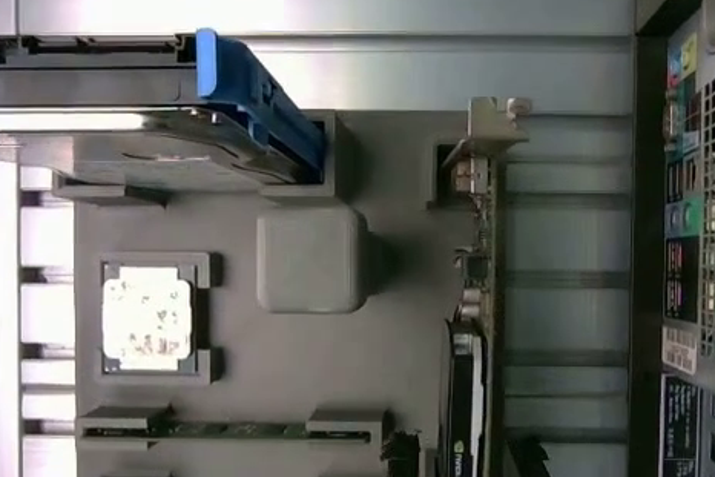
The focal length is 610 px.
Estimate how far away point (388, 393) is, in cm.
30.5
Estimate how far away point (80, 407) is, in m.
0.306
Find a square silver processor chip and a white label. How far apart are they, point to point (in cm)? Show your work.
Square silver processor chip: pixel (146, 310), depth ≈ 28.9 cm
White label: pixel (678, 341), depth ≈ 26.9 cm
Offset across the image ≈ 24.8 cm
Depth offset = 28.9 − 26.9 = 2.0 cm
Distance = √(offset across the image² + depth offset²) = √(24.8² + 2.0²) = 24.9 cm
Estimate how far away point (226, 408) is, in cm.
30.6
